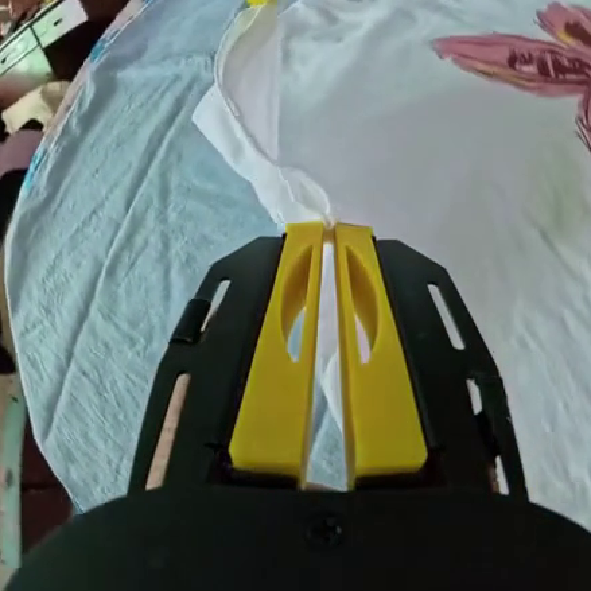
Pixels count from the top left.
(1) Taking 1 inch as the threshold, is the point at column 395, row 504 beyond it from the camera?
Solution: yes
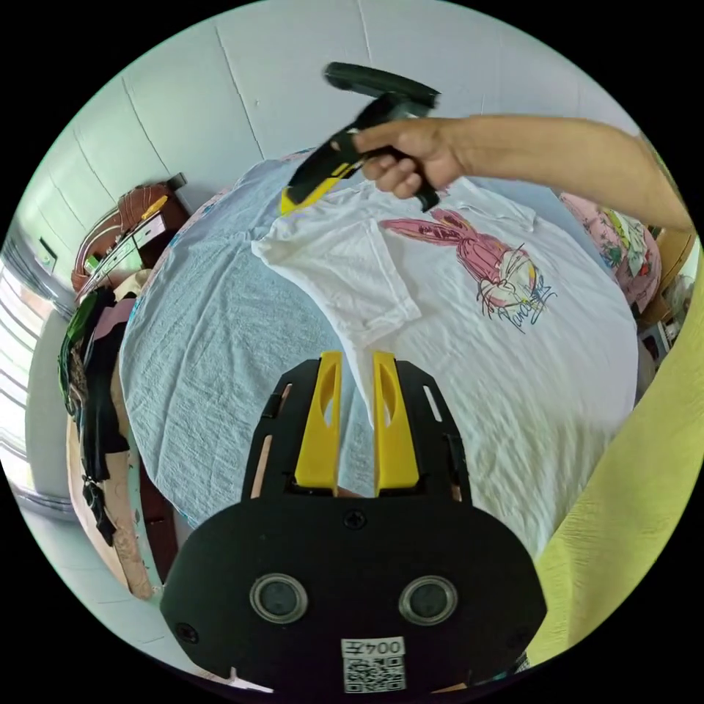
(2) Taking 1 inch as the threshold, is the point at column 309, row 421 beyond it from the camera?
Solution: yes
